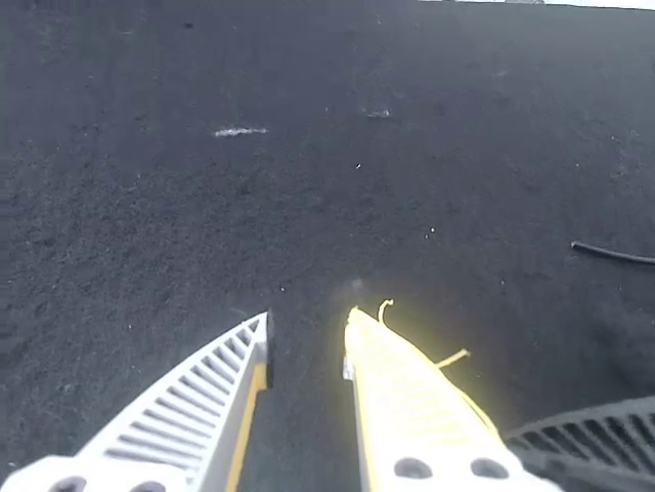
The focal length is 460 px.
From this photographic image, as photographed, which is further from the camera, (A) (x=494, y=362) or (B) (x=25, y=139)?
(B) (x=25, y=139)

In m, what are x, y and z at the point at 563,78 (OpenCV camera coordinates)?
(0.181, -0.117, 0.343)

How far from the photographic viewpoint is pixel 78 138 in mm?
275

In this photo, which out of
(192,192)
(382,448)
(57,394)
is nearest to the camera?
(382,448)

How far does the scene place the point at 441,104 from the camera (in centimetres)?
32.0

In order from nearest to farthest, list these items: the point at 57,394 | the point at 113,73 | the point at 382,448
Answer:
the point at 382,448
the point at 57,394
the point at 113,73

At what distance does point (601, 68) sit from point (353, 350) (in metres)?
0.36

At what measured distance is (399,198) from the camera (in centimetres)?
27.0

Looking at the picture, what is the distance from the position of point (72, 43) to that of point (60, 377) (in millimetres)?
240

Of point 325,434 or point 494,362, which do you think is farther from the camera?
point 494,362

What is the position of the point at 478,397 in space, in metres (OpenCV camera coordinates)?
(0.072, 0.071, 0.209)

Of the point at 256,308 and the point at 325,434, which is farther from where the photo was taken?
the point at 256,308

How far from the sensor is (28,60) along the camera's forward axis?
0.31m

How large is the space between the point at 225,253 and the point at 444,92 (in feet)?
0.64

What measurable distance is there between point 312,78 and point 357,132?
5.9 cm

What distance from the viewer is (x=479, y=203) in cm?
27.2

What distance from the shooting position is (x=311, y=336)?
218 millimetres

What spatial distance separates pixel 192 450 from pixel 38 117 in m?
0.27

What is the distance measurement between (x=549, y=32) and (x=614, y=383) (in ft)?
0.94

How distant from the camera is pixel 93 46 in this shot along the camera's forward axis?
325 millimetres

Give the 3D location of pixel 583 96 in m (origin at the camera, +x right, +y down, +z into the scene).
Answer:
(0.191, -0.101, 0.333)

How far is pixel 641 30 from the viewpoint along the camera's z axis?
1.268ft

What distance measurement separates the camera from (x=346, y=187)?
0.891 feet
